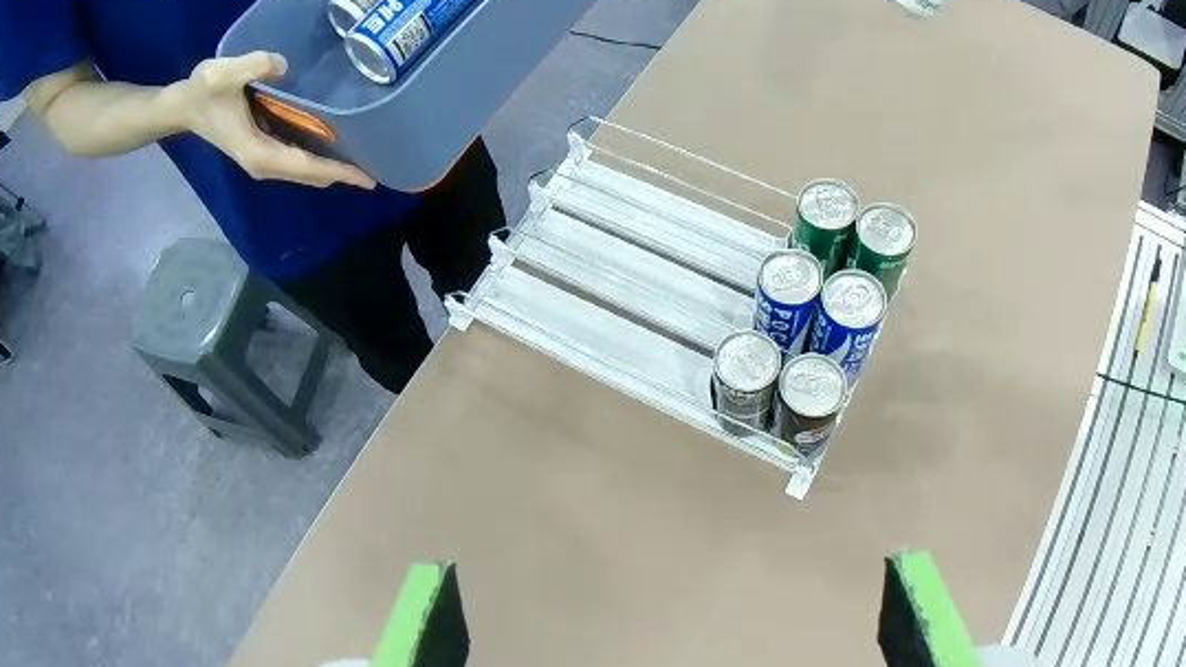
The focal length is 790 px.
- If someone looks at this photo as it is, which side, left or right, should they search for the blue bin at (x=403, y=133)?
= left
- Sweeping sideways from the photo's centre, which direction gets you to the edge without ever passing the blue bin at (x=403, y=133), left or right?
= right
